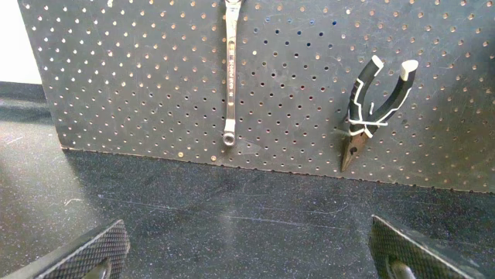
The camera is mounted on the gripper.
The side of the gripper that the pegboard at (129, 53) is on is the left.
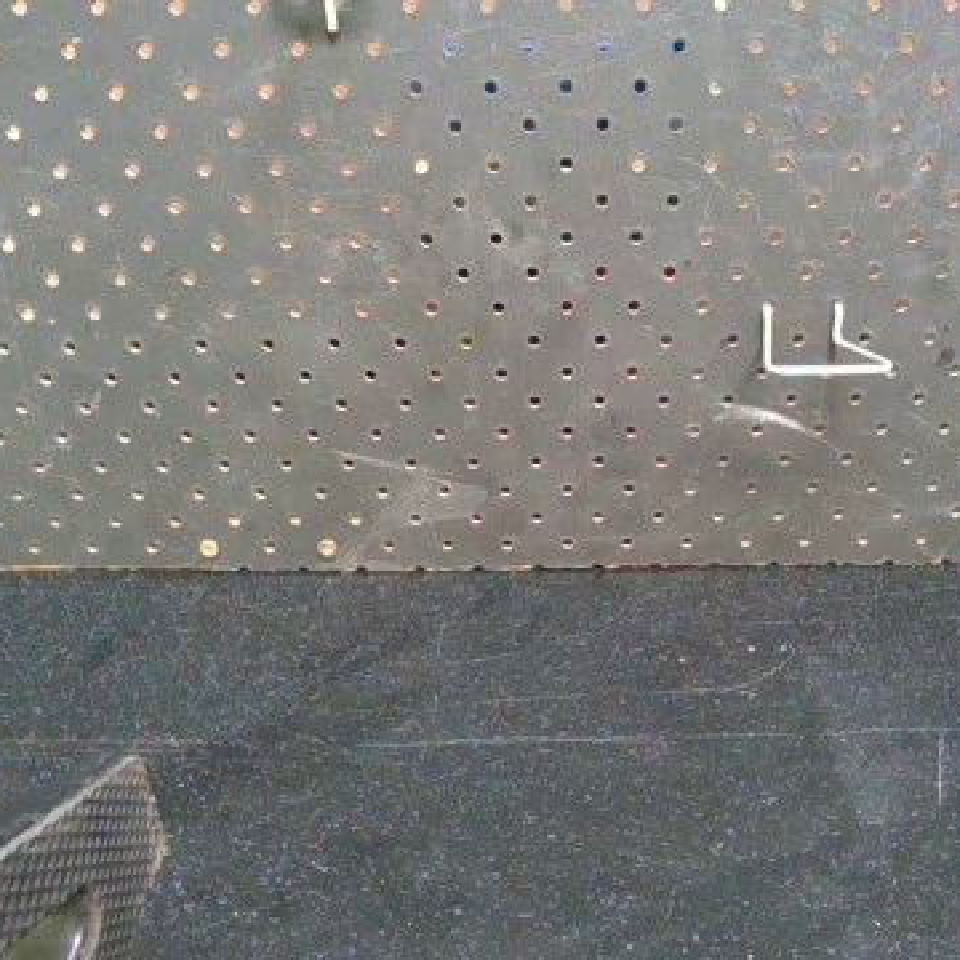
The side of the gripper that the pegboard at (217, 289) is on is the left.
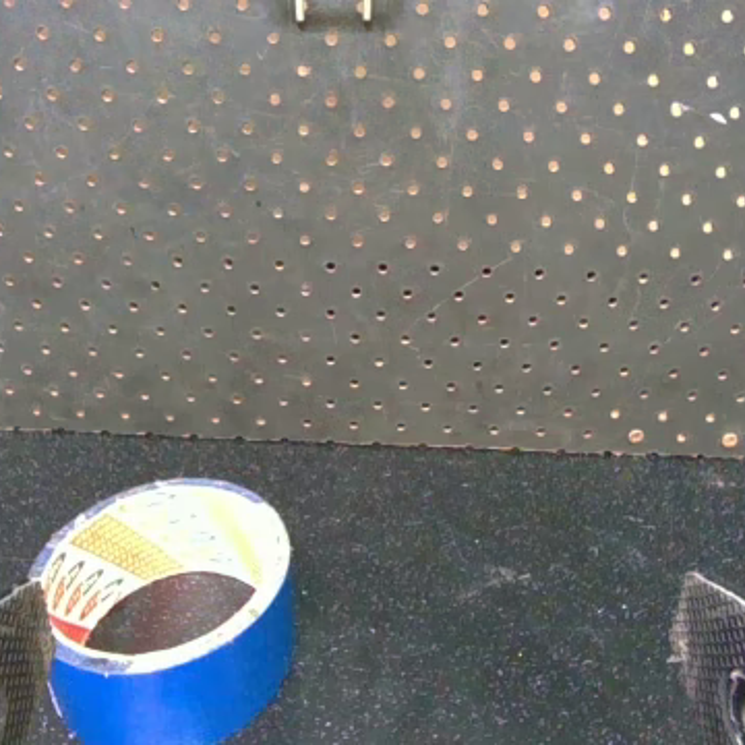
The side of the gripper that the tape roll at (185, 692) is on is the left.
